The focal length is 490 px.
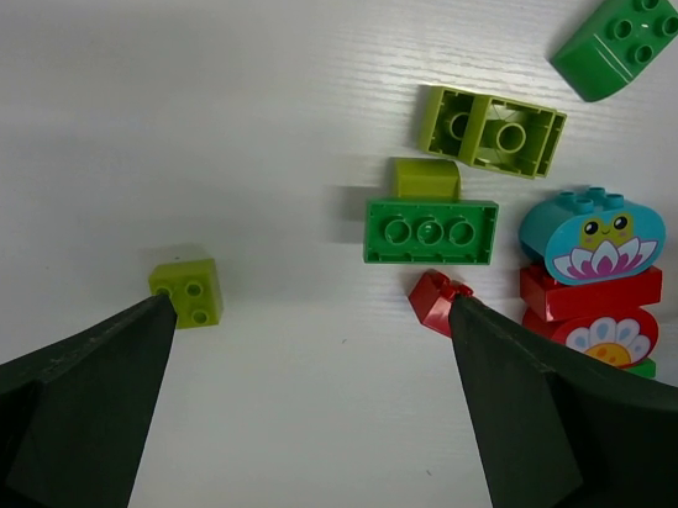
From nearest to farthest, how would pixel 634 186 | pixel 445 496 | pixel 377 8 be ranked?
pixel 377 8
pixel 634 186
pixel 445 496

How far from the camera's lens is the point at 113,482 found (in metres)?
0.109

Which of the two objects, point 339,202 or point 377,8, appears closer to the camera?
point 377,8

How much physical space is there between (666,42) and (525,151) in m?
0.086

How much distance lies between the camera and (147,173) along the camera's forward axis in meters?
0.245

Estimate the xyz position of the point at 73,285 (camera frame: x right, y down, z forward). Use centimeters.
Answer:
(-14.6, 1.7, 26.2)

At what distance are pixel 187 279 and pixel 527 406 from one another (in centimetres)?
19.1

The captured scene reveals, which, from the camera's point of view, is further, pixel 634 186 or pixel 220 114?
pixel 634 186

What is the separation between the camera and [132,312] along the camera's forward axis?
0.127 meters

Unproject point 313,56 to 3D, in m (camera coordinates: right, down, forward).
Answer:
(-0.013, -0.096, 0.231)

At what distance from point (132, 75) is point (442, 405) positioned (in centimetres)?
25.8

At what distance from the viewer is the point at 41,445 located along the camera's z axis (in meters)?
0.082

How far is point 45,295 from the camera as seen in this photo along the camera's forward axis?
263mm

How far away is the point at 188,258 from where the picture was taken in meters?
0.262

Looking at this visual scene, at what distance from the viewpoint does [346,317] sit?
282 mm

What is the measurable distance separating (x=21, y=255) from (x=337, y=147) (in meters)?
0.178

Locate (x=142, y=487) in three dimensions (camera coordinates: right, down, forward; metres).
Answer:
(-0.128, 0.153, 0.314)

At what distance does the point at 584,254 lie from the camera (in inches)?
9.67

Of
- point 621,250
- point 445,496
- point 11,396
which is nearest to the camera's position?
point 11,396

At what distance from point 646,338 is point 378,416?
0.160 m

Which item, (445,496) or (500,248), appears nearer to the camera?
(500,248)

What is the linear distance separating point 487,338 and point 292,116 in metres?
0.163

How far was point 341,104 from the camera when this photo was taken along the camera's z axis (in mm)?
240
